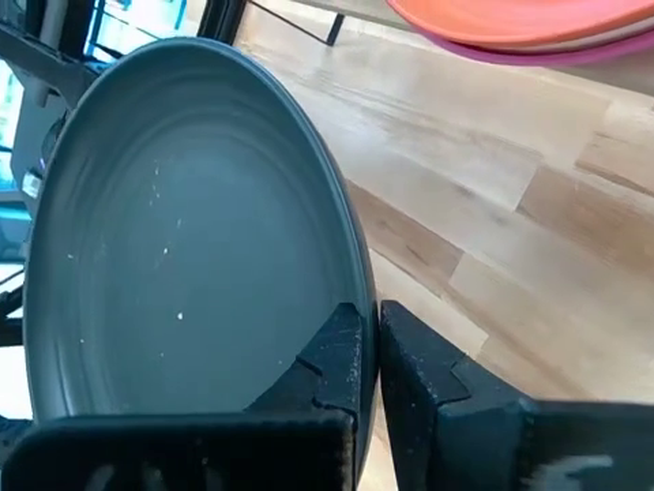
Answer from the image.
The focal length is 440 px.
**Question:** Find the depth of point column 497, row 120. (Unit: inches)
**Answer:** I'd say 13.2 in.

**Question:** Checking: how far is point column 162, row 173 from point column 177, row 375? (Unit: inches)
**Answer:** About 3.3 in apart.

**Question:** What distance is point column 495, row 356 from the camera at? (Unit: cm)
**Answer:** Somewhere near 32.3 cm.

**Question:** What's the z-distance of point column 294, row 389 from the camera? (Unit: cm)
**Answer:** Close to 6.4 cm.

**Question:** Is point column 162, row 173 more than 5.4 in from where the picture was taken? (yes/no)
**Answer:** Yes.

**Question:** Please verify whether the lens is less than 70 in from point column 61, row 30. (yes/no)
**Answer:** Yes.

